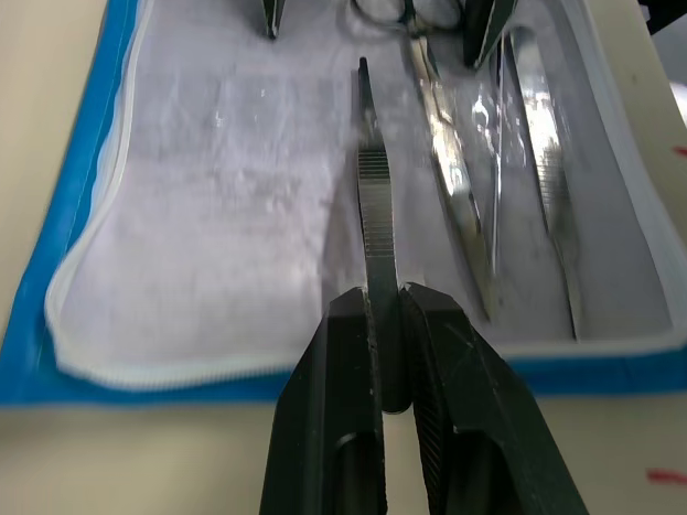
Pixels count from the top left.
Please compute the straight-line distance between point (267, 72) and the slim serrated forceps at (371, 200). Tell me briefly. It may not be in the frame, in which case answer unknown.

It's about 6.3 cm.

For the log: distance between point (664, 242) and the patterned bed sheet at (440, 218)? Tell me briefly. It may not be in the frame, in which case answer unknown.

unknown

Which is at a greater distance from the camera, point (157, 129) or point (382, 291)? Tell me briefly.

Point (157, 129), I'd say.

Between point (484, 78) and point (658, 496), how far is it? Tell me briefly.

Approximately 13.6 cm.

